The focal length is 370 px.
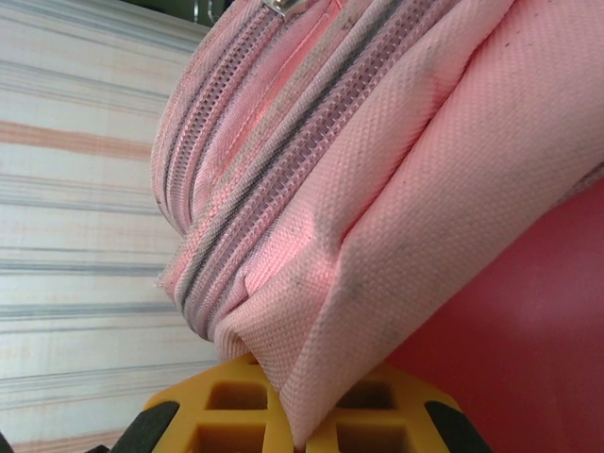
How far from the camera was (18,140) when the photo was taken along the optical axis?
0.617m

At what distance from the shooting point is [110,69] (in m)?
0.686

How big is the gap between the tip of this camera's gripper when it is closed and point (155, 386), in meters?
0.710

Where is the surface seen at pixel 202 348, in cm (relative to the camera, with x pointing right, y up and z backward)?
(-19.3, -24.6, -73.3)

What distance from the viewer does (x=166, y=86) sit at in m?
0.731

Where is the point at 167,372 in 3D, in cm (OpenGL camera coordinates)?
(-25.1, -28.1, -70.2)

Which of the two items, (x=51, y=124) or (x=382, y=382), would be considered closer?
(x=382, y=382)

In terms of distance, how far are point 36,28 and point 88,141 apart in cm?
20.1

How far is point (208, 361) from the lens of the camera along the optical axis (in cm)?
73.6

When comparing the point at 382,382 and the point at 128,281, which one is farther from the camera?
the point at 128,281

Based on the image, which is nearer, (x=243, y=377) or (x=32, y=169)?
(x=243, y=377)

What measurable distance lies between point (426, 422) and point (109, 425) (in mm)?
769

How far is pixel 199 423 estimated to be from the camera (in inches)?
2.29

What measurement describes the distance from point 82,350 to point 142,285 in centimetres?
14.4

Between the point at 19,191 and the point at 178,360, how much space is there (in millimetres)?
406

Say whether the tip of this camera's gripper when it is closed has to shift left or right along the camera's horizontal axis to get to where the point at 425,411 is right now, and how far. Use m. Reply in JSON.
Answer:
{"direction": "right", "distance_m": 0.020}

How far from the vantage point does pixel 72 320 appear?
63.8 cm

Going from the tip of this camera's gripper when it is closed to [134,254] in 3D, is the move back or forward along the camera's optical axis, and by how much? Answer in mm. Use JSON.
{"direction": "forward", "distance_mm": 596}

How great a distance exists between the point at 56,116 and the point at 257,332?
0.747 m

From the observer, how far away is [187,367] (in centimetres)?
71.8

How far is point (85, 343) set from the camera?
0.645 m

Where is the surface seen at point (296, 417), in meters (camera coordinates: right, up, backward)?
(0.000, -0.030, -0.058)

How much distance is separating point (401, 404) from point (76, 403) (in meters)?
0.752

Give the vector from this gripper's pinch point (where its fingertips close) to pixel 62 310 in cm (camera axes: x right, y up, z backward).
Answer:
(-40.8, -11.3, -53.9)

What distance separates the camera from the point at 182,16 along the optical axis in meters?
0.772
